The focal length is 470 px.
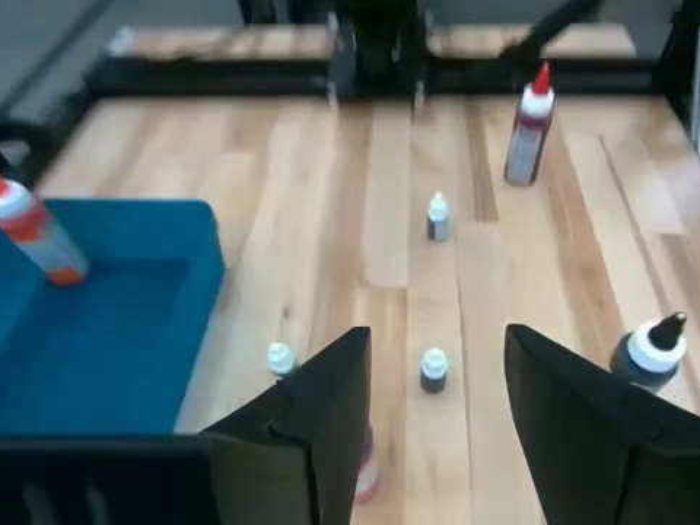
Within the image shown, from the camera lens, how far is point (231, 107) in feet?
2.013

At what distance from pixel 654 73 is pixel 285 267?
1.717ft

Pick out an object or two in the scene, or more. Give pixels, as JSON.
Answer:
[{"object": "mid-table red bottle", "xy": [363, 455]}]

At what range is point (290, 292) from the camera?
16.62 inches

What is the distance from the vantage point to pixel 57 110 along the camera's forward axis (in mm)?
599

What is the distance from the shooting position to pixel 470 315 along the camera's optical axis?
388 millimetres

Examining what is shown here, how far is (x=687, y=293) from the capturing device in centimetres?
38.0

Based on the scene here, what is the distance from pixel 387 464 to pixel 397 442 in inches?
0.65

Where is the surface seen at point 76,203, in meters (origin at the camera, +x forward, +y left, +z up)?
(0.417, 0.227, 0.049)

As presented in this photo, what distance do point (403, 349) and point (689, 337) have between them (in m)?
0.233

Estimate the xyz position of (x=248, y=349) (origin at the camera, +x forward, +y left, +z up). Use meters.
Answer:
(0.389, 0.080, -0.070)

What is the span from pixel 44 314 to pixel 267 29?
52.5 cm

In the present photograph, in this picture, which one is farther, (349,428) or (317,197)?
(317,197)

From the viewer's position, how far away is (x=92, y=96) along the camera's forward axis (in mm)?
639

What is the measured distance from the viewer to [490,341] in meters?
0.371

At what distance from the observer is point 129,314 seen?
0.422m

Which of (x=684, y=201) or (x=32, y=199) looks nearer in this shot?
(x=32, y=199)
